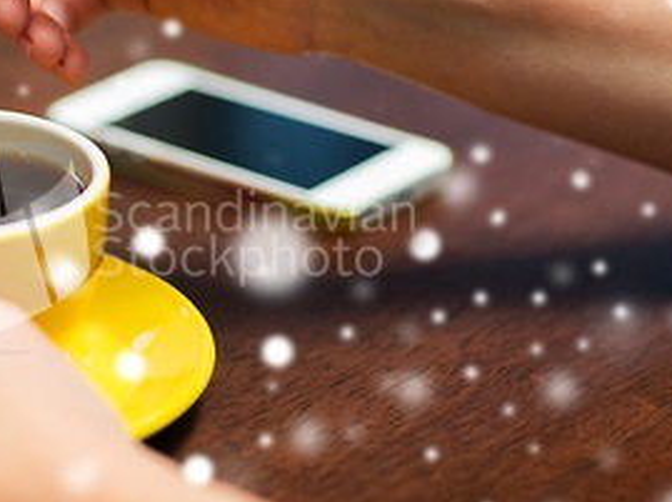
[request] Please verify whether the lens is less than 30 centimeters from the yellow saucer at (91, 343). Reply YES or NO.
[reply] NO
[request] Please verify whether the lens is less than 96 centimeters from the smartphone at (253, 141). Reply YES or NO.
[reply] YES
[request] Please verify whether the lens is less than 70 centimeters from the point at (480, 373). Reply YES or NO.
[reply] YES
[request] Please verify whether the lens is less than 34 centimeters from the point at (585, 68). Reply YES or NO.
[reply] NO
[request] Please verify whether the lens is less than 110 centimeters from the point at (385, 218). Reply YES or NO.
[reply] YES
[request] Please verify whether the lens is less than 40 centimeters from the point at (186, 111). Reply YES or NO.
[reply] NO
